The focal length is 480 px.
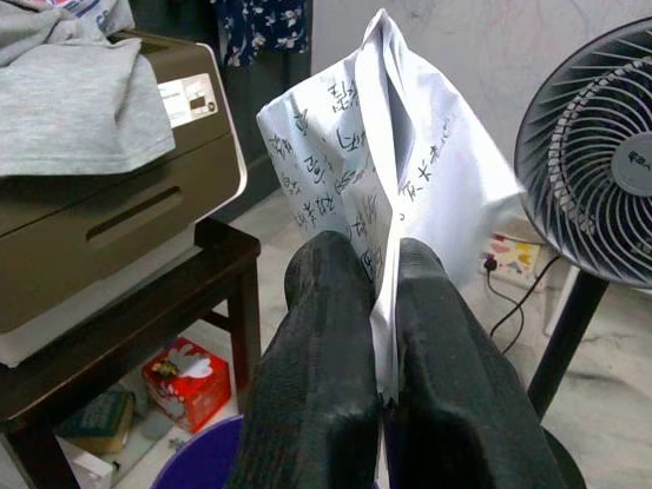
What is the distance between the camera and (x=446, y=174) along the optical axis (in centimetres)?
9.4

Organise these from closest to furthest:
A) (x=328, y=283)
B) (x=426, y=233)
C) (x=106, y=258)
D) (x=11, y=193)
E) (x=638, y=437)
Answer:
(x=328, y=283) < (x=426, y=233) < (x=11, y=193) < (x=106, y=258) < (x=638, y=437)

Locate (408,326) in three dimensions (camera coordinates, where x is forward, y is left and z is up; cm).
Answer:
(6.5, -1.1, -1.1)

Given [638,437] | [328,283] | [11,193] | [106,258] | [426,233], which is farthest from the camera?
[638,437]

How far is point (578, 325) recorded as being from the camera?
691 millimetres

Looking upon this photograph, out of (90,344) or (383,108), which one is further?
(90,344)

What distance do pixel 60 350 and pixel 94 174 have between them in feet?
0.74

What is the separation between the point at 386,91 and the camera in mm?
94

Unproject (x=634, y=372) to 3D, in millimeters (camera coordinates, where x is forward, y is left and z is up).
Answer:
(1109, -717, -298)

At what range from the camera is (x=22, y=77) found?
40.1 cm

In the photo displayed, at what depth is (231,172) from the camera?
2.068 ft

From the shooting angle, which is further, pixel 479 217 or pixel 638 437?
pixel 638 437

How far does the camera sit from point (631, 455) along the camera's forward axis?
94.0 cm

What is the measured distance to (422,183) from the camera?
95mm

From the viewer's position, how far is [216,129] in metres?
0.60

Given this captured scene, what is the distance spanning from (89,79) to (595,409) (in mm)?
1107

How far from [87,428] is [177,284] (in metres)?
0.41

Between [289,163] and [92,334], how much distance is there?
546mm

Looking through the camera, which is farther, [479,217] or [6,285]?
[6,285]

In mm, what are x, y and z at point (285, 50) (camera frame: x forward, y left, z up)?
(1313, 114, 541)

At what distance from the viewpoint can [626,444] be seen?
3.141 feet

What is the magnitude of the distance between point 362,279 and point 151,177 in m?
0.48
